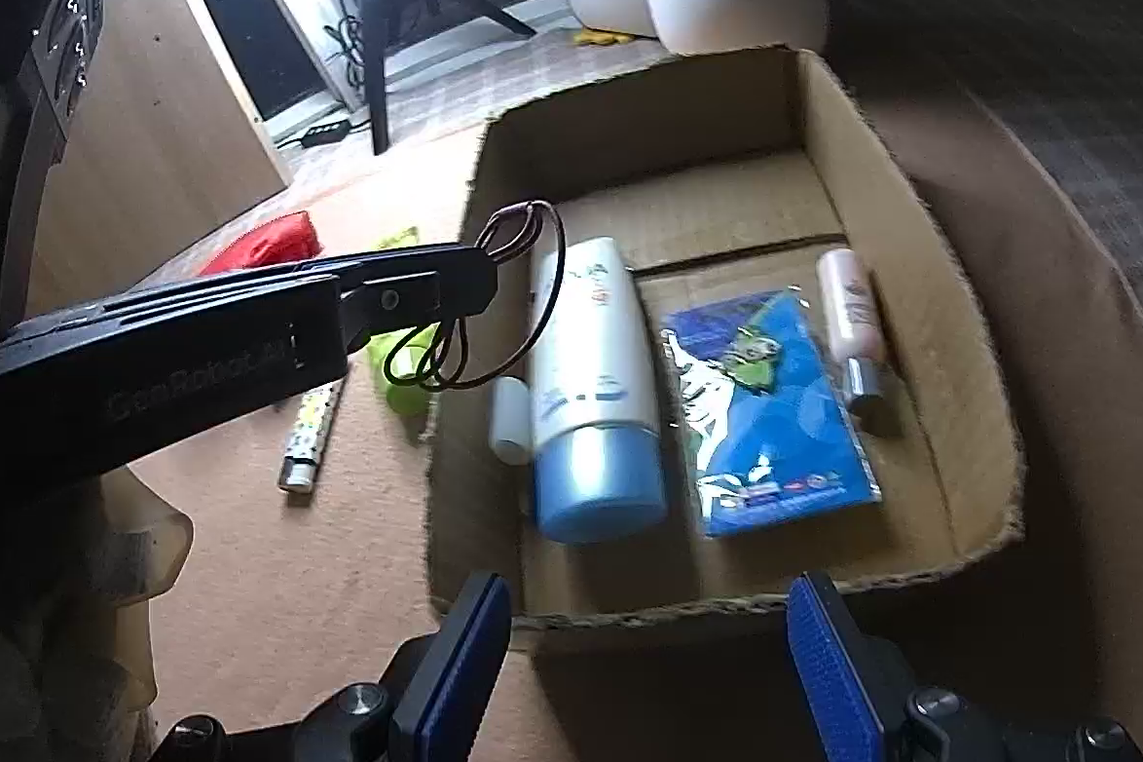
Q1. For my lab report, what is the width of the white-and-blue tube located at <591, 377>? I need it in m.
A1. approximately 0.045 m

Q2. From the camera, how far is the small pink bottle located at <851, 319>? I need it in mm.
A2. approximately 214 mm

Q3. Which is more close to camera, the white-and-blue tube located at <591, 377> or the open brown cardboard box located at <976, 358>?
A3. the open brown cardboard box

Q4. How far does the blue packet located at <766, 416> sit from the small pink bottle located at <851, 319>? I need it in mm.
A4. approximately 50 mm

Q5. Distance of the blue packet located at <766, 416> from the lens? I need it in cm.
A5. approximately 21.2 cm

